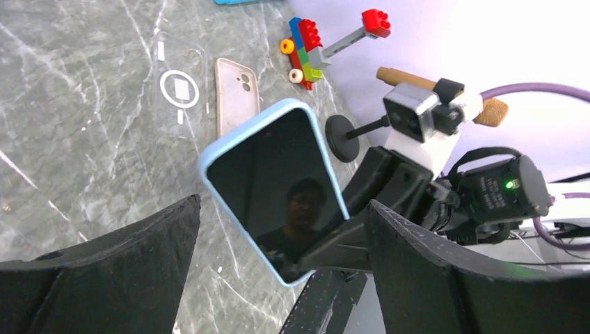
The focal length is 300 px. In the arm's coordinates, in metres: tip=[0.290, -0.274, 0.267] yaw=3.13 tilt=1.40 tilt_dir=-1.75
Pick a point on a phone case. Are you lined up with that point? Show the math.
Phone case: at (257, 123)
Spot straight below the gripper: (122, 258)
Offset right in the image ≈ -0.013 m, ignoring height (the point only appears right of the landing spot because of the viewpoint)
Offset up in the image ≈ 0.045 m
Image right, in the arm's axes = (cos(yaw), sin(yaw)) = (cos(3.13), sin(3.13)) = (-1.000, 0.012)
Image up, in the arm's axes = (-sin(yaw), cos(yaw)) = (-0.012, -1.000)
Move = offset right × image right + offset up × image up = -0.013 × (-1.000, 0.012) + 0.045 × (-0.012, -1.000) = (0.012, -0.045) m
New position = tip + move = (0.290, -0.274) + (0.012, -0.045) = (0.302, -0.319) m
Length of the move = √(0.012² + (-0.045)²) = 0.047 m
Lined up (within 0.02 m)? 0.047 ≥ 0.02, so no
